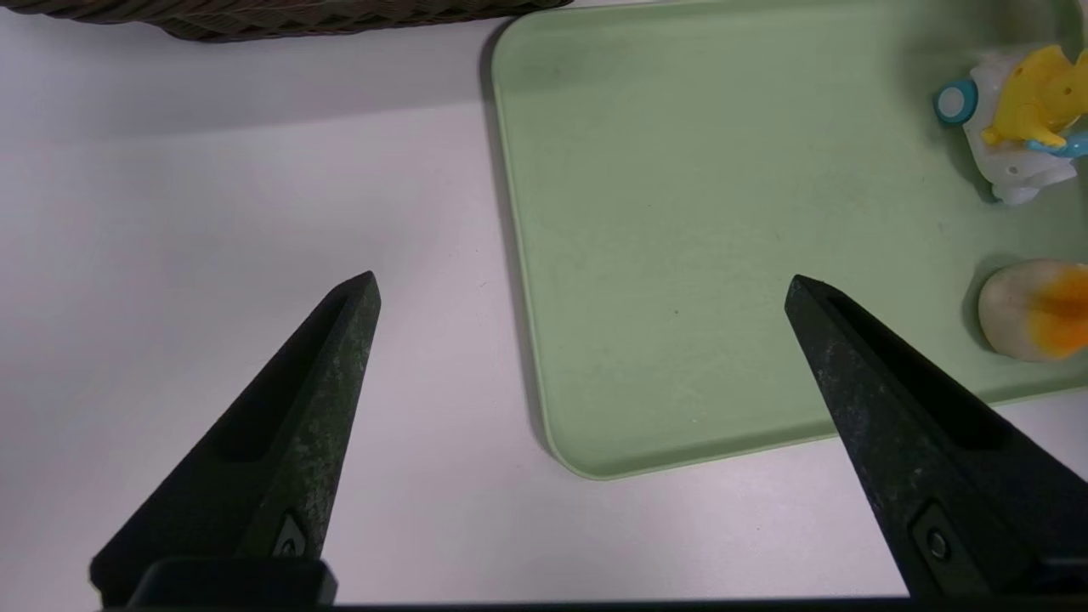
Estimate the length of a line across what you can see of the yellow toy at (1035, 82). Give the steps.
Physical size ≈ 5.1 cm
Edges: (1034, 139), (1037, 50)
Size in pixels = √((1037 − 1034)² + (139 − 50)²) = 89 px
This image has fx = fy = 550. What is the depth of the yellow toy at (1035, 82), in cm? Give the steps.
Distance from the camera = focal length × physical size ÷ size in pixels = 550 × 5.1 ÷ 89 = 31.5 cm
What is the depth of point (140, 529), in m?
0.066
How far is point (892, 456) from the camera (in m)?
0.088
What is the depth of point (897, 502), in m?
0.088
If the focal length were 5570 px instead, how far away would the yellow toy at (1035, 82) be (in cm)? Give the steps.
Distance from the camera = focal length × physical size ÷ size in pixels = 5570 × 5.1 ÷ 89 = 319.2 cm
